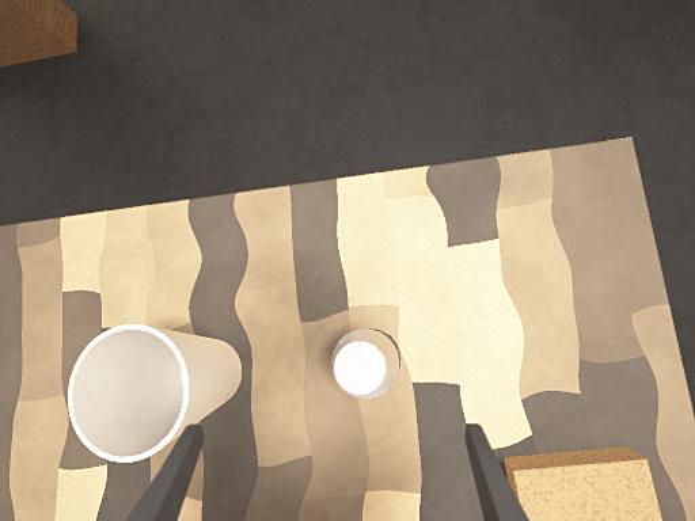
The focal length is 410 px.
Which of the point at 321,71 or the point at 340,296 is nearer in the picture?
the point at 340,296

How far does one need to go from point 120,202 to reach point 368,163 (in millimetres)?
777

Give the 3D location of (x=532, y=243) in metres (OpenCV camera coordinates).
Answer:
(0.147, -0.013, 0.324)

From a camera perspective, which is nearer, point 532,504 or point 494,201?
point 532,504

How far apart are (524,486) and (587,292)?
148 millimetres

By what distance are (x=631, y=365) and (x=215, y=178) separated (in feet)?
3.79

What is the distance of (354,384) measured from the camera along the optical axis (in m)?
0.24

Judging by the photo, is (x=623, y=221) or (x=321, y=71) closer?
(x=623, y=221)

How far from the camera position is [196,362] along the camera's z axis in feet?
0.85

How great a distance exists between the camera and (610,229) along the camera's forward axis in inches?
12.49

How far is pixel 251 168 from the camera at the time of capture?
3.982 feet

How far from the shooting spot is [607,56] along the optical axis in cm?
110.5

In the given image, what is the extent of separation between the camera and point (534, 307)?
31.7cm

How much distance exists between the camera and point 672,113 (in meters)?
1.06

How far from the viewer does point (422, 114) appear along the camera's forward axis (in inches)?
45.63

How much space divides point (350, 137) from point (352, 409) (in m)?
0.98

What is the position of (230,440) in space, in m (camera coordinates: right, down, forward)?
(-0.097, 0.148, 0.336)

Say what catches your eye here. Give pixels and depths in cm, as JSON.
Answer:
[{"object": "cup", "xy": [147, 388], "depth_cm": 30.9}, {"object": "bottle", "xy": [365, 362], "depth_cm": 24.0}]
